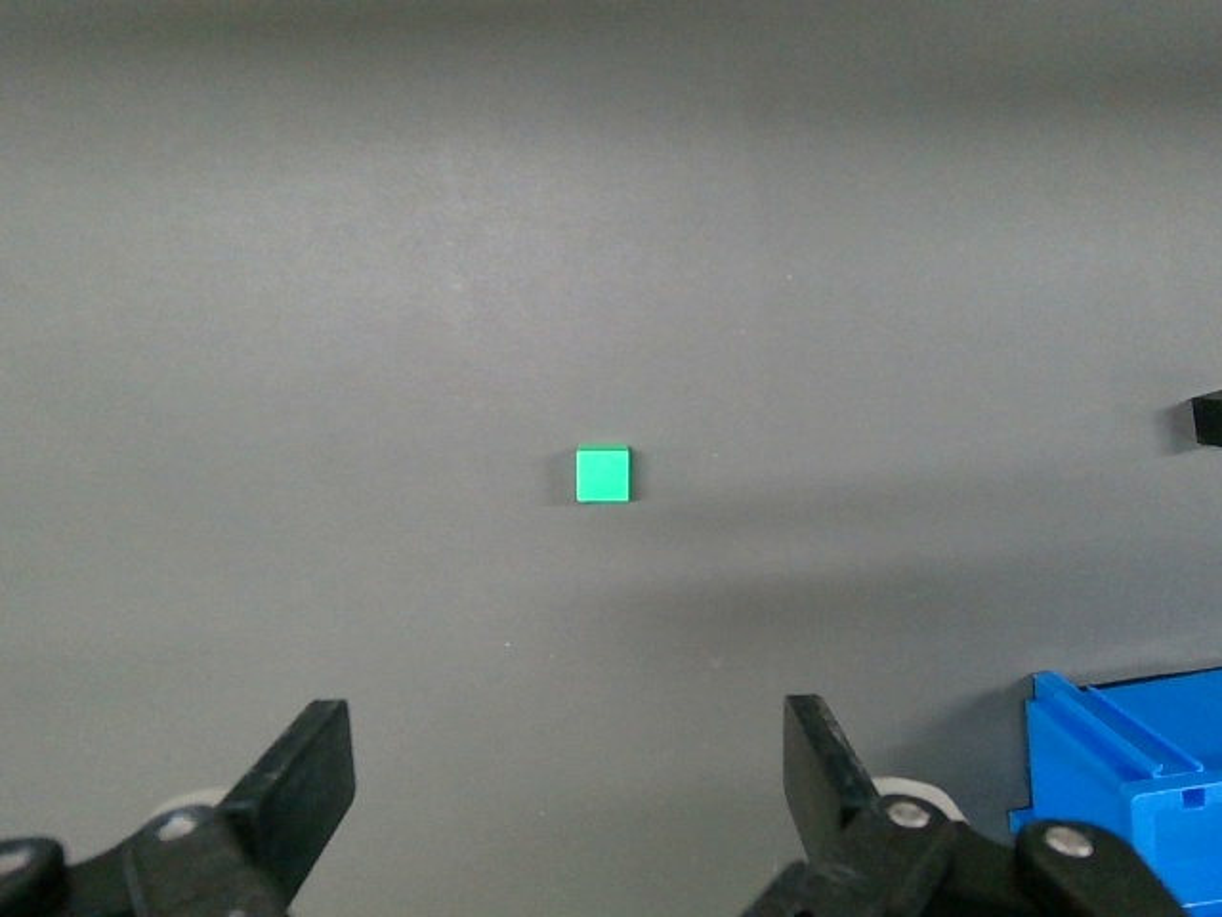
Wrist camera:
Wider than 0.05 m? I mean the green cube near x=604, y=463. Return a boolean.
false
